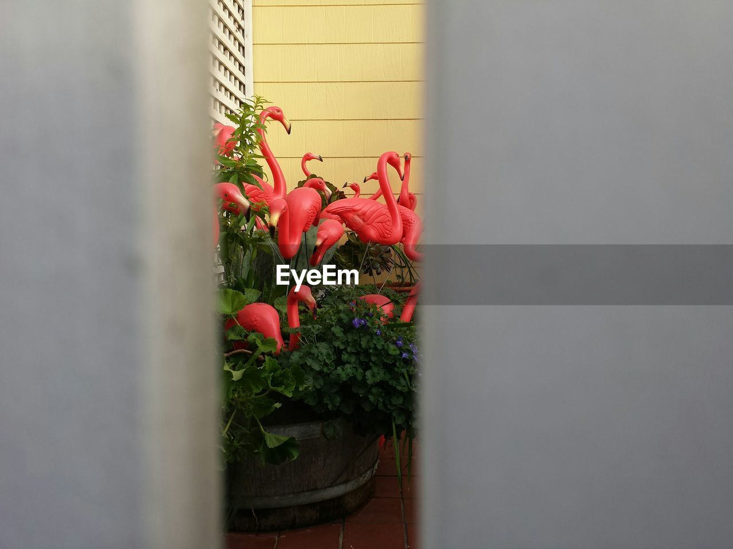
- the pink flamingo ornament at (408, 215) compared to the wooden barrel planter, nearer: wooden barrel planter
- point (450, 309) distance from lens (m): 1.5
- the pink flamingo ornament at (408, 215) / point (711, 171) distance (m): 2.3
